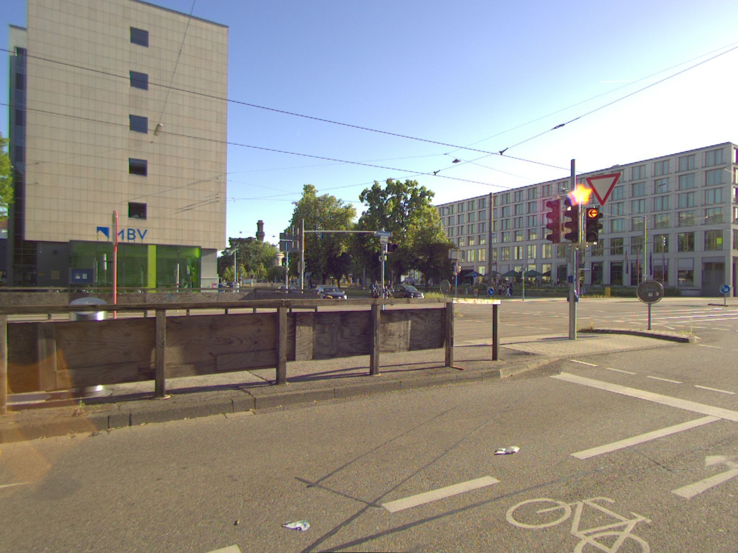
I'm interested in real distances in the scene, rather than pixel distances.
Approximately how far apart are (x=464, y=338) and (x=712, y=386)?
17.5ft

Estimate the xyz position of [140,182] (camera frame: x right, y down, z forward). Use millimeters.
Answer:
(-18061, -7180, 35723)

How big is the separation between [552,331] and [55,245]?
115ft

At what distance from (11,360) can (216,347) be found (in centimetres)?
197

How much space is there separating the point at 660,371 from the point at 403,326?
4402 mm

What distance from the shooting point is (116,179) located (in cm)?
3481

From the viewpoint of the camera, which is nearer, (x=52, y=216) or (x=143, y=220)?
(x=52, y=216)

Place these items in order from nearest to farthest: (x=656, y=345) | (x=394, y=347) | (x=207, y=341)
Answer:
(x=207, y=341) → (x=394, y=347) → (x=656, y=345)

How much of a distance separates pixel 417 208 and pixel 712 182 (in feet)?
157

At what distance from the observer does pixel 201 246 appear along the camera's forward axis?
38410 millimetres

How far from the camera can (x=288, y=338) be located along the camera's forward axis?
5.89 m

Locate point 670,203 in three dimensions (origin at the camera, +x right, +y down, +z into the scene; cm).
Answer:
(5065, -1182, 7718)

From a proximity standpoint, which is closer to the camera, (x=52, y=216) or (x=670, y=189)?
(x=52, y=216)

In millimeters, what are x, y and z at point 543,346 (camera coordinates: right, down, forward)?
(3709, 1440, 9744)

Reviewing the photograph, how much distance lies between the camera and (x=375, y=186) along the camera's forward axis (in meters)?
65.9

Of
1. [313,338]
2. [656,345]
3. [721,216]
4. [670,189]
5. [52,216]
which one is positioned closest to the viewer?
[313,338]

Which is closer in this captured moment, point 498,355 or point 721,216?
point 498,355

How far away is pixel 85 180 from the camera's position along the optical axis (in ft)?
111

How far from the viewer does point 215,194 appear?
3871 cm

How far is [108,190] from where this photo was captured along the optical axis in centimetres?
3460

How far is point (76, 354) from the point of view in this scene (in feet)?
15.4

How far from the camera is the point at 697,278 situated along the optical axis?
242 feet

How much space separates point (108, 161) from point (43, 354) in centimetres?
3559
